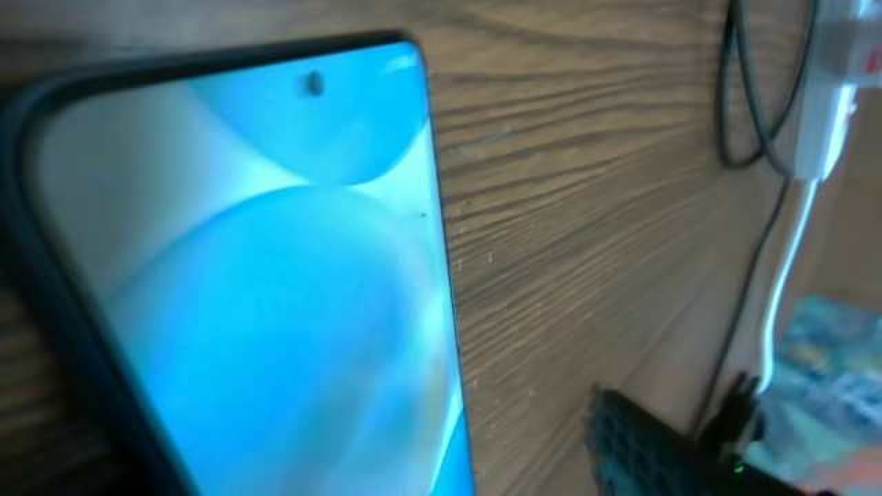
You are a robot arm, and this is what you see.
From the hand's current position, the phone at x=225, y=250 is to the left.
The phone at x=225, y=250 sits 7 centimeters from the camera.
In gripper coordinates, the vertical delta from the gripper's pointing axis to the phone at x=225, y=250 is 4 centimeters up.
